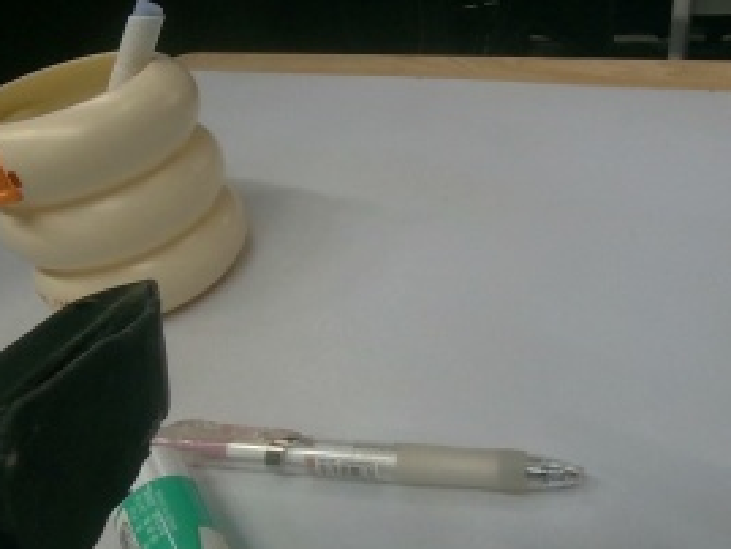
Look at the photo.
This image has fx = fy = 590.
<question>How much distance separates the camera from pixel (667, 169)? Use millimeters. Just the number.</question>
<answer>284</answer>
<question>For this image, is the camera closer to pixel (254, 248) or not, when compared with pixel (376, 150)? Yes or no?</question>
<answer>yes</answer>
<question>Is pixel (259, 322) more in the foreground than pixel (262, 512)? Yes or no?</question>
<answer>no</answer>
<question>Could you check if pixel (341, 180) is closer to the camera than 650 millimeters? Yes or no?</question>
<answer>yes</answer>
<question>Can you measure pixel (259, 322) to pixel (254, 248)? Use millimeters. Just the number.</question>
<answer>59</answer>
<question>Taking depth into account, what's the distance between pixel (593, 512) and pixel (262, 512)? Use millimeters. Just the number.</question>
<answer>98</answer>
